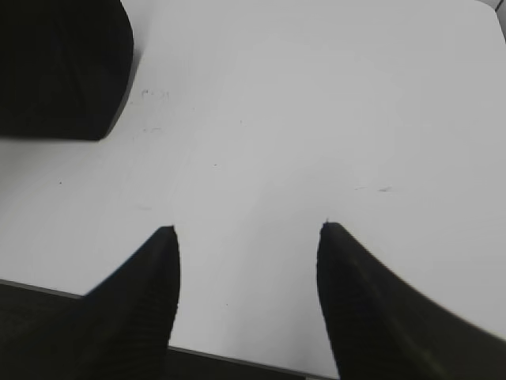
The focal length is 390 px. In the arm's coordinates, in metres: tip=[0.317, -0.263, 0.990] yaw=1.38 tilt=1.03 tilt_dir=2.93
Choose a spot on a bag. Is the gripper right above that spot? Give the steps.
Bag: pixel (55, 72)
Spot straight below the gripper: (237, 368)
Gap right in the image ≈ -0.148 m
Gap up in the image ≈ 0.198 m
Image right, in the arm's axes = (cos(yaw), sin(yaw)) = (cos(1.38), sin(1.38)) = (0.190, 0.982)
Image up, in the arm's axes = (-sin(yaw), cos(yaw)) = (-0.982, 0.190)
Move = gap right × image right + gap up × image up = -0.148 × (0.190, 0.982) + 0.198 × (-0.982, 0.190) = (-0.223, -0.108) m
Goal = tip + move = (0.317, -0.263) + (-0.223, -0.108) = (0.094, -0.371) m
Distance to move = √((-0.223)² + (-0.108)²) = 0.248 m
Lined up (within 0.02 m)? 0.248 ≥ 0.02, so no
